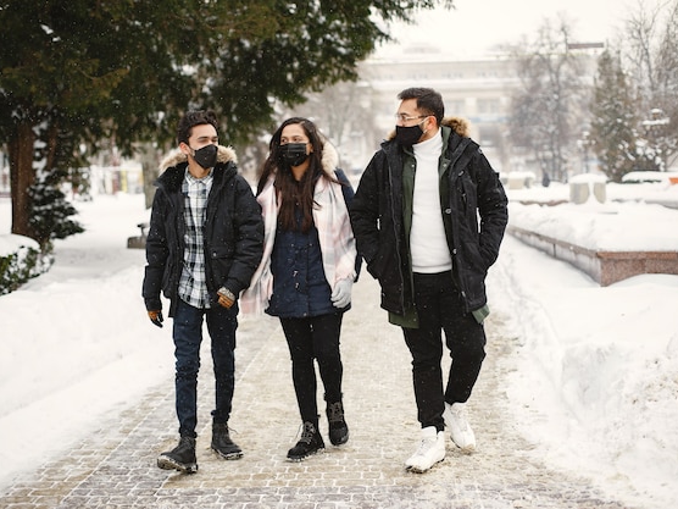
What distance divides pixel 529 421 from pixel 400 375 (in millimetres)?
1716

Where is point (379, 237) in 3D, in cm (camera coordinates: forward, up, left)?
(472, 10, -23)

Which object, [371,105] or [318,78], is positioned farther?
[371,105]

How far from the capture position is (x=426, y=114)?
4572 mm

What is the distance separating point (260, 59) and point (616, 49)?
28.9m

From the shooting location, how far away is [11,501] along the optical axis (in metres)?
4.35

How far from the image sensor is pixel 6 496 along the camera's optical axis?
4.43 metres

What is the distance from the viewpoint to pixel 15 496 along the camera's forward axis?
174 inches

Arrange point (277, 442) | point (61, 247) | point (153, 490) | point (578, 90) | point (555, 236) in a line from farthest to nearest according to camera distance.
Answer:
point (578, 90) → point (61, 247) → point (555, 236) → point (277, 442) → point (153, 490)

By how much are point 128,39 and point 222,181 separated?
21.7 ft

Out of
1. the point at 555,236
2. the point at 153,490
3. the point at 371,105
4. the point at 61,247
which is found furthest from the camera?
the point at 371,105

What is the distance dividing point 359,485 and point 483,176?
1.78 meters

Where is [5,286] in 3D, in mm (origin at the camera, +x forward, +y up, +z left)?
(9741, -366, 3849)

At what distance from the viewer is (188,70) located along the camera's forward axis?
14317mm

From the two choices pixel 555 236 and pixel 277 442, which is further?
pixel 555 236

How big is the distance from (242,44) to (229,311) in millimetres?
9394

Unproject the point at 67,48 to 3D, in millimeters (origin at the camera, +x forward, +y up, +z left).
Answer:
(9698, 2367, 3116)

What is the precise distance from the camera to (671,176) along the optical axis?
23.9 m

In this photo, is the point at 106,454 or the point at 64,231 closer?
the point at 106,454

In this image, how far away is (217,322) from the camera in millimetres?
4954

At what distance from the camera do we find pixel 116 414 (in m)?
6.10

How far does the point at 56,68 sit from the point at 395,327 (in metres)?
4.86

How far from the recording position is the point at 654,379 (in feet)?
16.0
